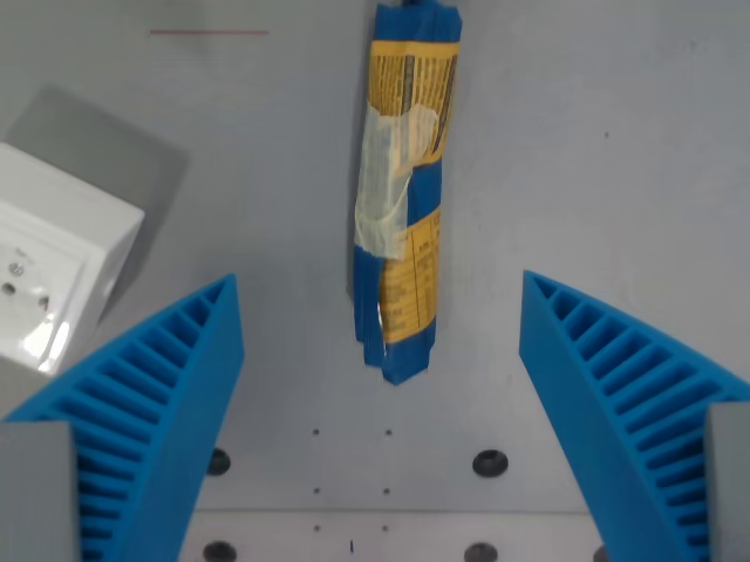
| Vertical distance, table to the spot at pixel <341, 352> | 0.0 cm |
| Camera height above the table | 29.3 cm |
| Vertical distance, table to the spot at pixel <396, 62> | 3.2 cm |
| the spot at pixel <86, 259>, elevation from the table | 4.8 cm |
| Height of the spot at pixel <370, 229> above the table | 2.9 cm |
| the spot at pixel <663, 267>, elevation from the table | 0.0 cm |
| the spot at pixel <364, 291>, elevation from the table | 2.7 cm |
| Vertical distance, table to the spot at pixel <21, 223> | 4.7 cm |
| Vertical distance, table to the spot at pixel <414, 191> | 2.7 cm |
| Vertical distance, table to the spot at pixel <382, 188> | 3.2 cm |
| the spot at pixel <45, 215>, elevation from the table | 4.0 cm |
